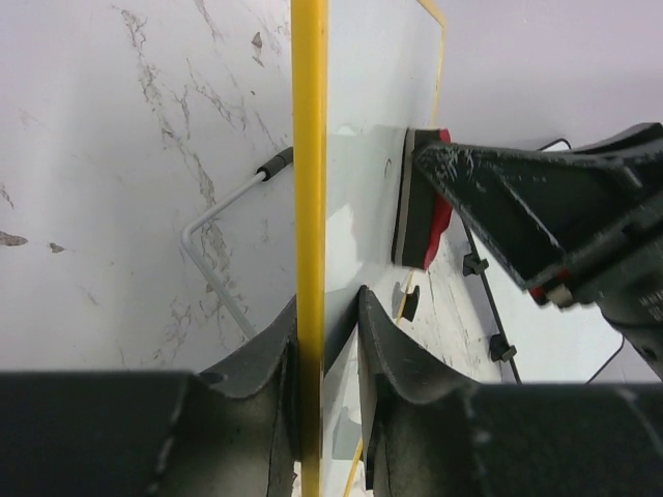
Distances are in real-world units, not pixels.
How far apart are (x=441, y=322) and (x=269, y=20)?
37.2 centimetres

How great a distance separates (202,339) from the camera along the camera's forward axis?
0.198 meters

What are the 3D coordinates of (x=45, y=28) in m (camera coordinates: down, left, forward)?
(-0.098, 0.129, 0.178)

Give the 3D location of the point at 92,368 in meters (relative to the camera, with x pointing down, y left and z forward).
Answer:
(0.045, 0.093, 0.153)

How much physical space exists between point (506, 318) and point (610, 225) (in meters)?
0.477

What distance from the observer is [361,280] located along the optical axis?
149 millimetres

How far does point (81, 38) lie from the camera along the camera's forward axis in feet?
0.627

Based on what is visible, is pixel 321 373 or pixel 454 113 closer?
pixel 321 373

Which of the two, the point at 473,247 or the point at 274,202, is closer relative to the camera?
the point at 274,202

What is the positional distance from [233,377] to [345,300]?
0.060 m

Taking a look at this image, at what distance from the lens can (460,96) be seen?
1.949 feet

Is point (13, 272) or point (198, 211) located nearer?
point (13, 272)

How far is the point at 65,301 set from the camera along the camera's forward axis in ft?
0.496

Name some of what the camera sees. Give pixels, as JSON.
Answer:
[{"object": "bent wire leg", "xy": [212, 278]}]

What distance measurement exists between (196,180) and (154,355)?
0.323 ft

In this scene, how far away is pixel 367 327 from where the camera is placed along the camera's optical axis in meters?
0.106

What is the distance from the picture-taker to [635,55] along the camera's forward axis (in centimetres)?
53.6

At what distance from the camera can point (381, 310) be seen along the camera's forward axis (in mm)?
120
